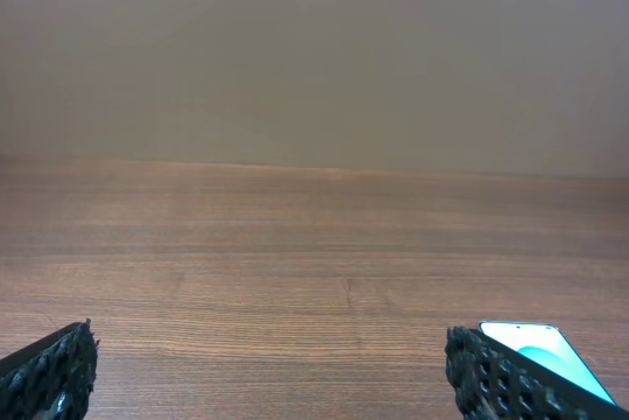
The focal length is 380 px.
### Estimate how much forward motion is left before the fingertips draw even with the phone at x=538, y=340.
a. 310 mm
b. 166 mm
b. 166 mm

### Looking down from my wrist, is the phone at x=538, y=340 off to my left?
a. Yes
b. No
b. No

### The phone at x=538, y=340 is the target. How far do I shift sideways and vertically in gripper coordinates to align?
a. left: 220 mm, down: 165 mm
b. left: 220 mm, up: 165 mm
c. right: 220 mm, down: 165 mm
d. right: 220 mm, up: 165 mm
c. right: 220 mm, down: 165 mm

